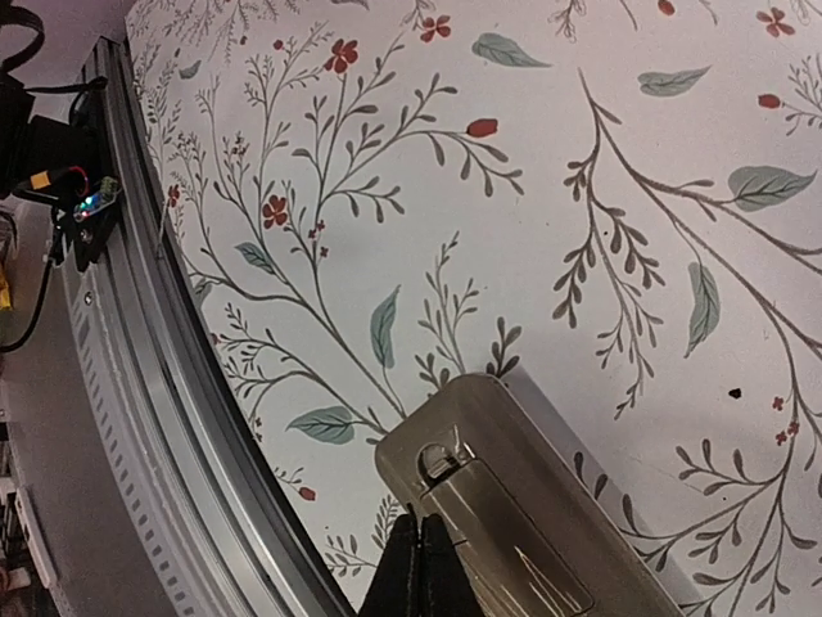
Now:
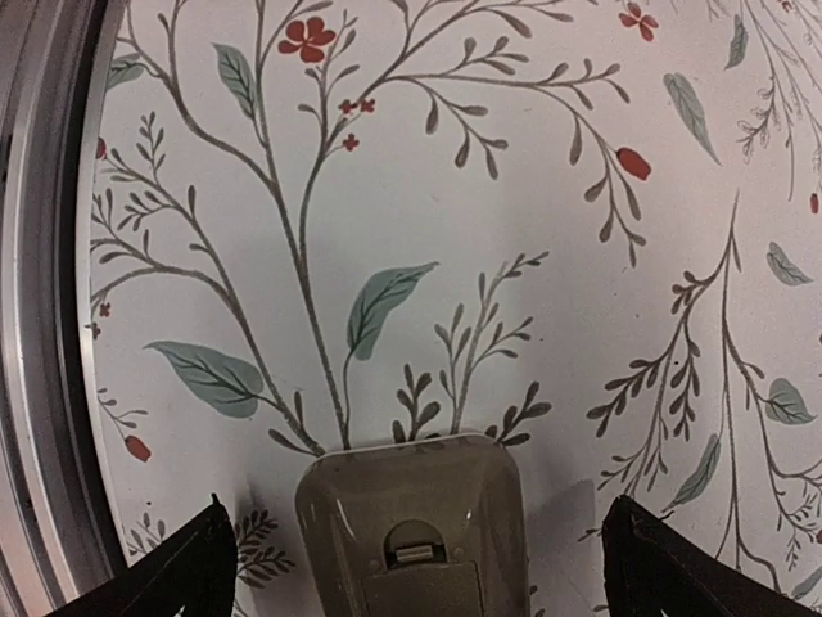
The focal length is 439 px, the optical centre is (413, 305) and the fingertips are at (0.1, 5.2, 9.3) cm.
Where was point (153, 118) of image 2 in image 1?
[230, 306]
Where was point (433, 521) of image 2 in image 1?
[436, 441]
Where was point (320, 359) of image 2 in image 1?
[370, 380]
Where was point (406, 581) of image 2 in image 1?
[444, 492]
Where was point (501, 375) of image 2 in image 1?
[474, 327]
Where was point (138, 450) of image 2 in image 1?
[308, 495]
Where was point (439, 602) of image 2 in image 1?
[469, 495]
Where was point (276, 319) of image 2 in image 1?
[339, 372]
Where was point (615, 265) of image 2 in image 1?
[508, 203]
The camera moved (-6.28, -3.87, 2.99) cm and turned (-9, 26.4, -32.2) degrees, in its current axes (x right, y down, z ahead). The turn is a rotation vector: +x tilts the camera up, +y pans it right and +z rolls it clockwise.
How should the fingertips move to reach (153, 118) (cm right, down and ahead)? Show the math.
Match in image 1: (230, 306)
Lens distortion: too large to triangulate
Depth ≈ 10.1 cm
Right of the camera ≈ -7.3 cm
Down from the camera ≈ -5.3 cm
Offset = (right, down, depth) − fingertips = (-7.3, -5.3, 10.1) − (0.1, 5.2, 9.3) = (-7.4, -10.5, 0.8) cm
Between the fingers? no
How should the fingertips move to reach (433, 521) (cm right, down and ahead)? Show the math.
Match in image 1: (436, 441)
Lens distortion: large, but it has little effect on this depth
Corrected for the turn = (436, 441) rotated by (9, -26.4, 32.2) degrees = (170, 314)
Disparity in x = 170 − 433 = -263 px
Pixels from centre = 170 − 413 = -243 px
Depth = (focal length × move right − pixels from centre × move ahead) / disparity = (439 × (-6.28) − (-243) × 2.99) / (-263) = (-2756.92 − (-726.57)) / (-263) = -2030.35 / (-263) = 7.7 cm
Right of the camera ≈ 0.4 cm
Down from the camera ≈ 4.1 cm
Offset = (right, down, depth) − fingertips = (0.4, 4.1, 7.7) − (0.1, 5.2, 9.3) = (0.3, -1.1, -1.6) cm
Between the fingers? maybe
